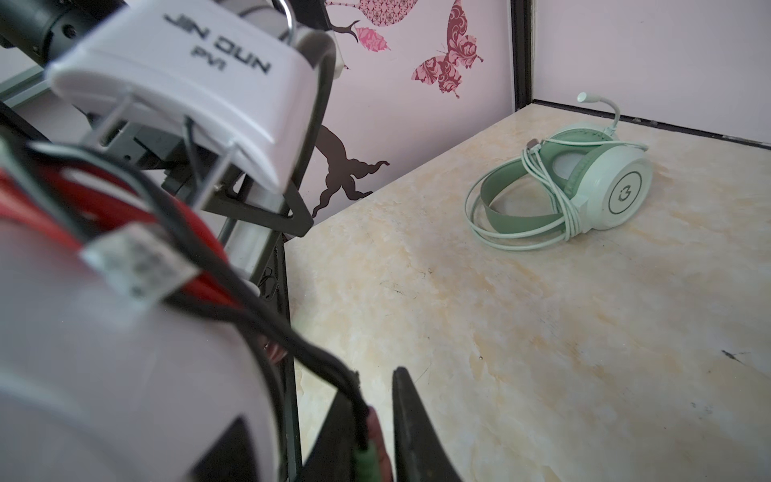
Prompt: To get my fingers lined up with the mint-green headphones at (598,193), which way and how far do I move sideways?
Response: Something like 27.0 cm to the right.

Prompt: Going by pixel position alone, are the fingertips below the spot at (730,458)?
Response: No.

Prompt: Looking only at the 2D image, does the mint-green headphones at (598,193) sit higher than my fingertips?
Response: Yes.

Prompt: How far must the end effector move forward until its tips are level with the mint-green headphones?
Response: Estimated 23.9 cm.

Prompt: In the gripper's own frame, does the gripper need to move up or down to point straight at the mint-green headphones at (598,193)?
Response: Go down.

